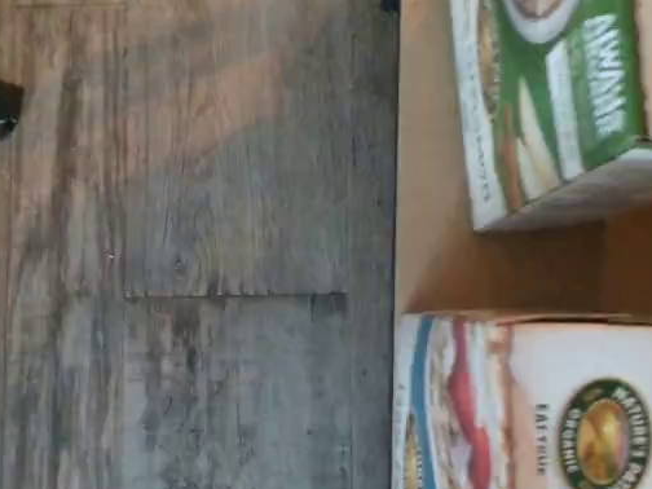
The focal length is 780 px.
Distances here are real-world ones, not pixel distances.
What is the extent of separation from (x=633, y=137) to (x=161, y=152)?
341 mm

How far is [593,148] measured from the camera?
0.655 ft

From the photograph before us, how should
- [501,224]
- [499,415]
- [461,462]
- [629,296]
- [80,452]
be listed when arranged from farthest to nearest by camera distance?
[80,452] > [629,296] > [501,224] > [461,462] > [499,415]

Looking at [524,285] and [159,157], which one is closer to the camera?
[524,285]

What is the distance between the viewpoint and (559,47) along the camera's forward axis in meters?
0.217

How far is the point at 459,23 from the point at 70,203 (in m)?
0.254

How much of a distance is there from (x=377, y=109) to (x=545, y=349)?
1.020 feet

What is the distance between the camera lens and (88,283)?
0.467 meters

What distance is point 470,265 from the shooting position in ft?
1.239

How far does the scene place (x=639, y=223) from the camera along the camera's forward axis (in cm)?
37.8

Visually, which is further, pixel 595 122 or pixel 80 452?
pixel 80 452

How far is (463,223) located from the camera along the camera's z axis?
14.96 inches

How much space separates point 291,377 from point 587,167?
28.2 centimetres

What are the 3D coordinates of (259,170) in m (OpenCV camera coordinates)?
(-0.040, -0.044, 0.468)

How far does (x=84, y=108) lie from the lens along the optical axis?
18.83 inches

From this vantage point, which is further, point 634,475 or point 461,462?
point 461,462

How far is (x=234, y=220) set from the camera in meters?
0.466

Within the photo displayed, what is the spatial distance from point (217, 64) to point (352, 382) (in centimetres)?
20.7

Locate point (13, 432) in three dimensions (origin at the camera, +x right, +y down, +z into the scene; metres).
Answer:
(-0.182, 0.110, 0.461)

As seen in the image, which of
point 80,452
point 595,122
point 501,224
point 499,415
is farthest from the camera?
point 80,452

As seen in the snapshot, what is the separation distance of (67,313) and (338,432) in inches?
6.85

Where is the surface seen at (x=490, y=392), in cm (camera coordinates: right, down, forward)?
(3.9, 3.5, 18.4)

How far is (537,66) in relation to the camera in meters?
0.238
